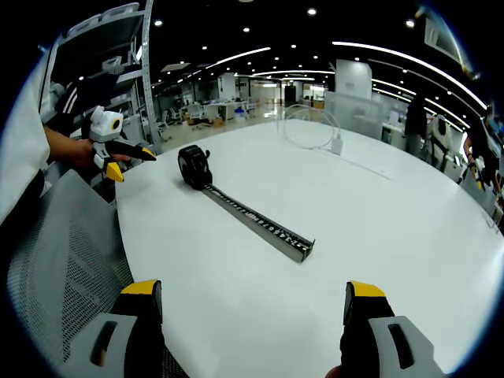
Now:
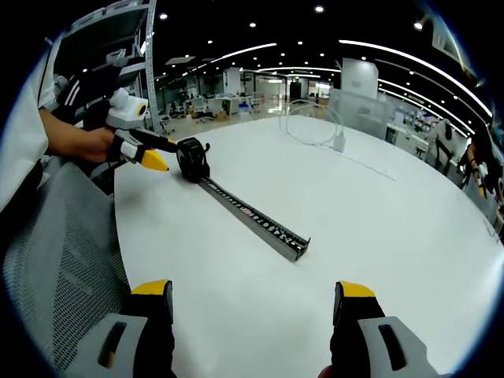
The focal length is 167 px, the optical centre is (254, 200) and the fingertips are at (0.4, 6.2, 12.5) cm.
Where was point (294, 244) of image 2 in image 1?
[300, 246]
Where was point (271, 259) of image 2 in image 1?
[275, 261]
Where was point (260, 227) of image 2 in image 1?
[265, 231]
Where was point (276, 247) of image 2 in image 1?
[282, 249]
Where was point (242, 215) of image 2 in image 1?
[247, 220]
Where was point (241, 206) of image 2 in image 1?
[246, 211]
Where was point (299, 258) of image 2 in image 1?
[305, 259]
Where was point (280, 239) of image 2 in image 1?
[286, 241]
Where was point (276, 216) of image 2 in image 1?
[279, 220]
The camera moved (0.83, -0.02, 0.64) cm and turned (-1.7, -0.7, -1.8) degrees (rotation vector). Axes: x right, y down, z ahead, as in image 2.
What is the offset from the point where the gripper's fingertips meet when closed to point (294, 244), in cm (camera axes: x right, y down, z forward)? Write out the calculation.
In image 1: (300, 246)
Lens distortion: small
Corrected for the turn = (300, 246) rotated by (1.7, 0.7, 1.8) degrees = (300, 242)
Shift in x = 300 - 294 = 6 px, too small to triangulate
Estimated depth: about 18.8 cm
Right of the camera: about 4.8 cm
Down from the camera: about 5.2 cm
From the fingertips = (right, down, depth) - fingertips = (4.8, 5.2, 18.8) - (0.4, 6.2, 12.5) = (4.4, -1.0, 6.3) cm
Between the fingers? no
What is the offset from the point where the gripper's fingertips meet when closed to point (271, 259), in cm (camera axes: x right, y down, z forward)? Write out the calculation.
In image 1: (275, 261)
Lens distortion: small
Corrected for the turn = (275, 261) rotated by (1.7, 0.7, 1.8) degrees = (275, 256)
Shift in x = 275 - 271 = 4 px, too small to triangulate
Estimated depth: about 18.7 cm
Right of the camera: about 2.0 cm
Down from the camera: about 7.0 cm
From the fingertips = (right, down, depth) - fingertips = (2.0, 7.0, 18.7) - (0.4, 6.2, 12.5) = (1.6, 0.8, 6.2) cm
Between the fingers? no
